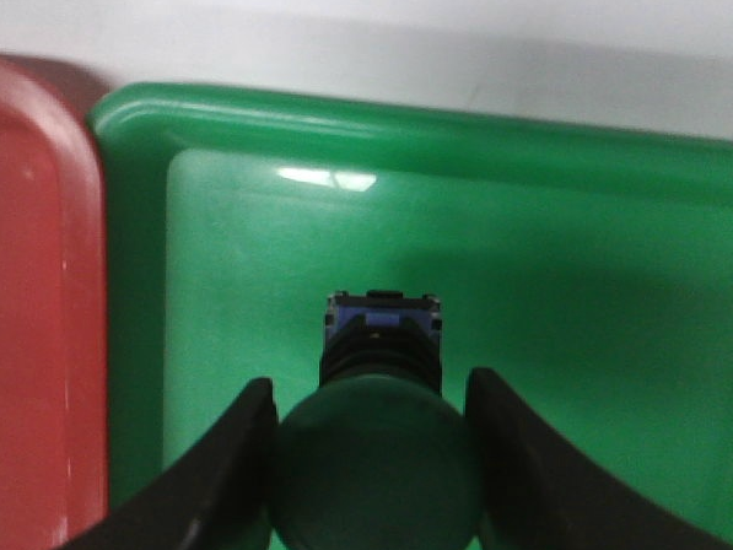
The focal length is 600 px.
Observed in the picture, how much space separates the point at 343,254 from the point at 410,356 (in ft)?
0.27

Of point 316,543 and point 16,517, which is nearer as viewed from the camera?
point 316,543

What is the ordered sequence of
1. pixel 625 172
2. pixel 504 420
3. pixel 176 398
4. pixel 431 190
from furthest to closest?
pixel 176 398 > pixel 431 190 > pixel 625 172 > pixel 504 420

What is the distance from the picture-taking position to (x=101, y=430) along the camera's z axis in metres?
0.20

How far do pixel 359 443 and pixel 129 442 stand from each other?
13.7 centimetres

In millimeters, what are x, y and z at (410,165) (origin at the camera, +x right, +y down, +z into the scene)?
(14, -36, 195)

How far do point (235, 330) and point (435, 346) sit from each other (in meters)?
0.10

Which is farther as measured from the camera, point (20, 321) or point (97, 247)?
point (20, 321)

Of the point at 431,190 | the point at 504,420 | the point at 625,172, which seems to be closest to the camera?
the point at 504,420

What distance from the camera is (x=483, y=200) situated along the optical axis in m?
0.20

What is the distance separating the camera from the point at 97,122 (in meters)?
0.17

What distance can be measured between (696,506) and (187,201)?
0.714ft

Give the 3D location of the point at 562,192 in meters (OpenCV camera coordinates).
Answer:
(0.066, -0.028, 0.202)

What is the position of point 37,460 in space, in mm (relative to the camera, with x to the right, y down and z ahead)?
(-126, 71, 236)

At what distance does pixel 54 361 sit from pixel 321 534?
0.16 metres

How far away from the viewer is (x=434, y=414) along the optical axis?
10.3 centimetres

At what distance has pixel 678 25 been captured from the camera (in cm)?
18.4

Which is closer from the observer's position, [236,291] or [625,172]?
[625,172]

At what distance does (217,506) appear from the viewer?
0.07 m

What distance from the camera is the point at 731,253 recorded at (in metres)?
0.21

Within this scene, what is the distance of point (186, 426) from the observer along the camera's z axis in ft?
0.75

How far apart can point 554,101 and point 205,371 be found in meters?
0.15

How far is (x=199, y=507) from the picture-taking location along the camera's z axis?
7.3 cm
